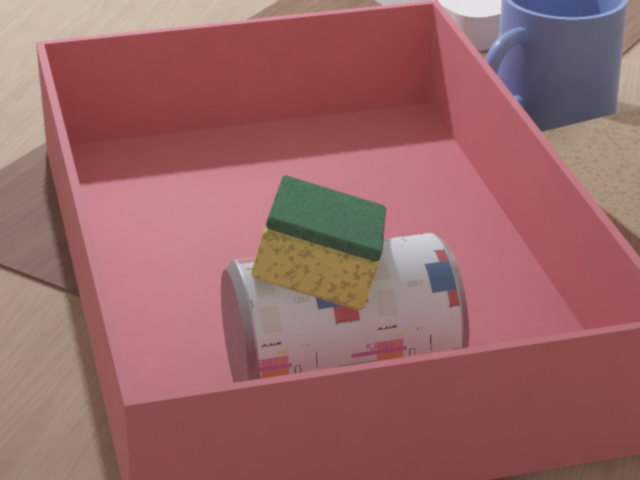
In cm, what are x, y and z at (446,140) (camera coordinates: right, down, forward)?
(8.1, -6.4, 104.8)

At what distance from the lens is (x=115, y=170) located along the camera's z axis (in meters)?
1.016

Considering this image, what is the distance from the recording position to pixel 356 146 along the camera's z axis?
1.042 m

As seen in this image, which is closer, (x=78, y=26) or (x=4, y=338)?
(x=4, y=338)

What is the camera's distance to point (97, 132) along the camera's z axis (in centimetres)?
104.5

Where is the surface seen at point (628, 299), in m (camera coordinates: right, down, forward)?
(0.152, 0.029, 0.802)

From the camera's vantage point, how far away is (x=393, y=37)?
1.062 m

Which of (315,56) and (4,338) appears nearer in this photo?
(4,338)

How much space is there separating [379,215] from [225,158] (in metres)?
0.229

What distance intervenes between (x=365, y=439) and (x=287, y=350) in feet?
0.199

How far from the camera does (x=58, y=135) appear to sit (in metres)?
0.902

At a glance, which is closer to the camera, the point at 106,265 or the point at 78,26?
the point at 106,265

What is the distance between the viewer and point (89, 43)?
101.2 cm

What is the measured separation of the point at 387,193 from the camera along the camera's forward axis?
991 mm

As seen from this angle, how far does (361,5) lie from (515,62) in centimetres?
22.7

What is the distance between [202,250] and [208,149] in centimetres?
12.2

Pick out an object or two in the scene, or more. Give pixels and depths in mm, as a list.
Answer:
- sponge (321, 243): 763 mm

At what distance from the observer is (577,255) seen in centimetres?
86.2
